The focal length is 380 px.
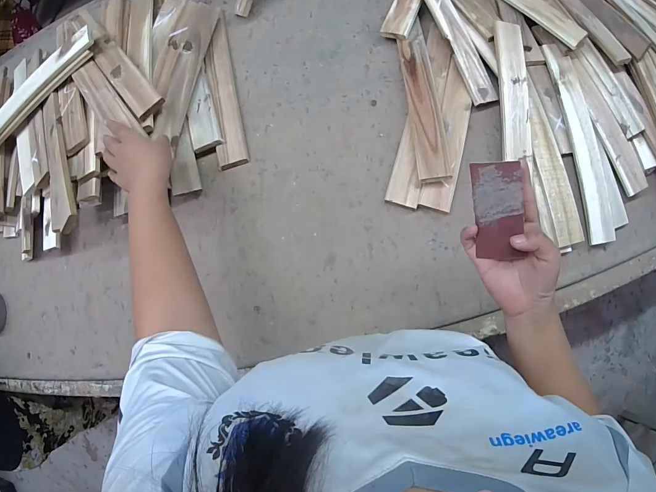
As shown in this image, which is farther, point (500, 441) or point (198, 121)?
point (198, 121)

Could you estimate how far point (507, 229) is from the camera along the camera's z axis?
13.99 inches

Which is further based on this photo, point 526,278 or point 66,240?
point 66,240

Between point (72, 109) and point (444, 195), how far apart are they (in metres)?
0.654

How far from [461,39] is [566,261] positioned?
1.387 ft

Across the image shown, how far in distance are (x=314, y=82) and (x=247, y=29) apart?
203mm

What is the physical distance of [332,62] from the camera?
0.632 meters

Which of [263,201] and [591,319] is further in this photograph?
[591,319]

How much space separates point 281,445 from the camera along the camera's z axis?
215 millimetres

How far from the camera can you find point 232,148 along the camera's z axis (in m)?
0.597

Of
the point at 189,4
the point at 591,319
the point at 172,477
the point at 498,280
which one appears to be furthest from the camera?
the point at 591,319

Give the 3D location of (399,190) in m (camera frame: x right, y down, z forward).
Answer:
(0.109, -0.084, 0.564)

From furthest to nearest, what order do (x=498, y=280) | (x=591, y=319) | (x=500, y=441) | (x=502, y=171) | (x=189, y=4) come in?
(x=591, y=319), (x=189, y=4), (x=498, y=280), (x=502, y=171), (x=500, y=441)

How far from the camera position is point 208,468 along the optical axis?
0.192 m

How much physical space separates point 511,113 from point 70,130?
2.420 ft

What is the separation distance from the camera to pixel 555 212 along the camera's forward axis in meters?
0.521

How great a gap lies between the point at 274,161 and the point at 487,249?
374 millimetres

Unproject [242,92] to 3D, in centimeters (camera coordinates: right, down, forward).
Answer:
(-15.5, -27.4, 63.4)

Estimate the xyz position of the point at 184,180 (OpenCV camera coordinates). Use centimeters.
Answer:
(-23.4, -10.4, 58.0)

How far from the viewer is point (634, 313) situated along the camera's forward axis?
4.336 feet

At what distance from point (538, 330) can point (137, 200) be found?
480mm

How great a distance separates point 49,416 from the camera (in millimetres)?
758

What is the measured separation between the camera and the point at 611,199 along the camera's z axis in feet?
1.719
